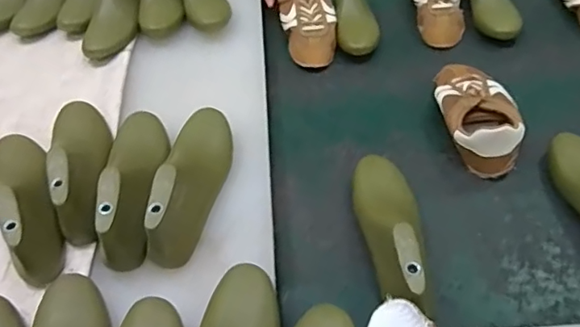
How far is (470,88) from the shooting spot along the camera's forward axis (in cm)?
80.4

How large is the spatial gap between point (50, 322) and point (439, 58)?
2.522ft

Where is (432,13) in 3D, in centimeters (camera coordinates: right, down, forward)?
(26.8, -28.3, 99.5)

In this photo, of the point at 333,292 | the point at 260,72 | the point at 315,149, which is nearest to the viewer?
the point at 333,292

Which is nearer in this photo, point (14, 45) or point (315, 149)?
point (315, 149)

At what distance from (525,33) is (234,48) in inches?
21.55

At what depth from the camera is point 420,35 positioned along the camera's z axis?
101.0cm

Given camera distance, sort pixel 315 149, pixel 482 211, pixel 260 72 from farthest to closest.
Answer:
pixel 260 72 → pixel 315 149 → pixel 482 211

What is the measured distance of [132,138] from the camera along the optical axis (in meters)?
0.738

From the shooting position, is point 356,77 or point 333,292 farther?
point 356,77

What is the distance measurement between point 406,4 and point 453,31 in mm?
149

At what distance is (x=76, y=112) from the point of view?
79.0cm

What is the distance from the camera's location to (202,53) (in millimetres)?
937

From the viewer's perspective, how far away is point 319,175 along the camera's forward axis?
2.606ft

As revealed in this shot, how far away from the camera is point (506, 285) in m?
0.642

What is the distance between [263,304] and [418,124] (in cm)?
42.8

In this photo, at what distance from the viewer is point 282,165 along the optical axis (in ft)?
2.634

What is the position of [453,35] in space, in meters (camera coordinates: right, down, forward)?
(0.304, -0.239, 0.985)

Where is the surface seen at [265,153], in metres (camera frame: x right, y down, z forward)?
(-0.036, -0.015, 0.770)

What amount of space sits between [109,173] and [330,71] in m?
0.479

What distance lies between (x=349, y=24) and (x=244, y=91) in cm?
24.6

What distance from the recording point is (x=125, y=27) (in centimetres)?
97.1

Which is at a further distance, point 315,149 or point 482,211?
point 315,149
